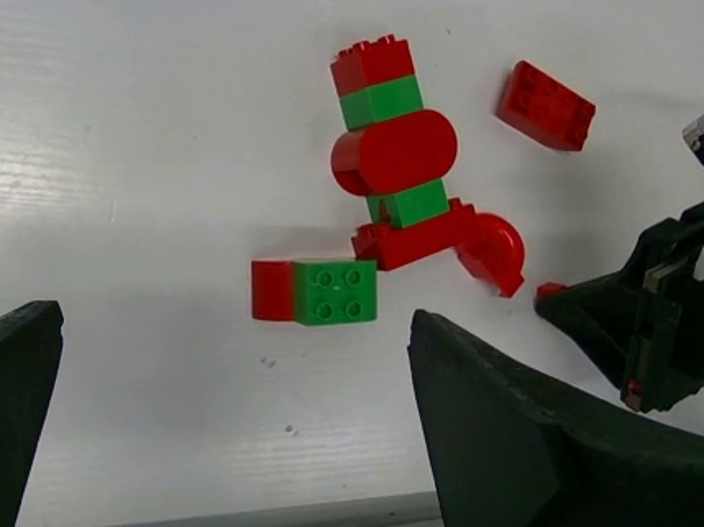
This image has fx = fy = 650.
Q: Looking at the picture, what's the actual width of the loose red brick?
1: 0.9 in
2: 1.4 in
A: 2: 1.4 in
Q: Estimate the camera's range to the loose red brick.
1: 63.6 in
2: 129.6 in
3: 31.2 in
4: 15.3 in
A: 4: 15.3 in
